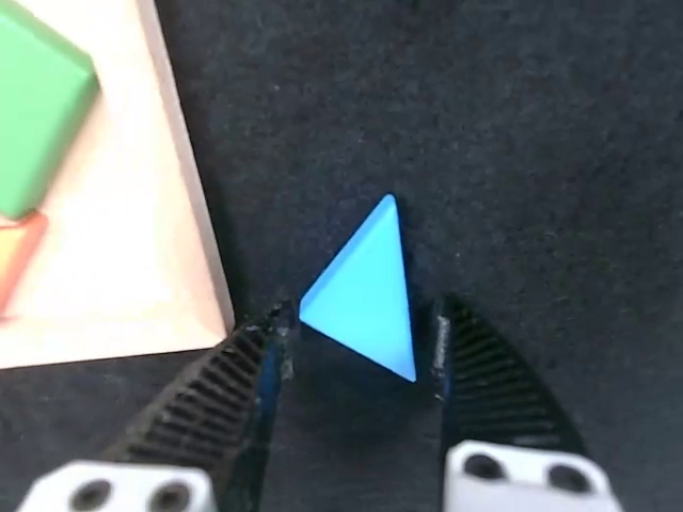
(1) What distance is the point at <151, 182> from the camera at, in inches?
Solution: I'd say 3.8 in.
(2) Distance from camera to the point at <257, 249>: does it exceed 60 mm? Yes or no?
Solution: yes
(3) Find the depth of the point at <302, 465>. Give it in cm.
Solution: Close to 14.4 cm.
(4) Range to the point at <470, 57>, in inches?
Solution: The camera is 3.6 in from the point at <470, 57>.
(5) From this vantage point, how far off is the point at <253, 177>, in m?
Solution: It's roughly 0.102 m from the lens.
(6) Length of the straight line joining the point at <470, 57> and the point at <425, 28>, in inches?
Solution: Roughly 0.4 in.
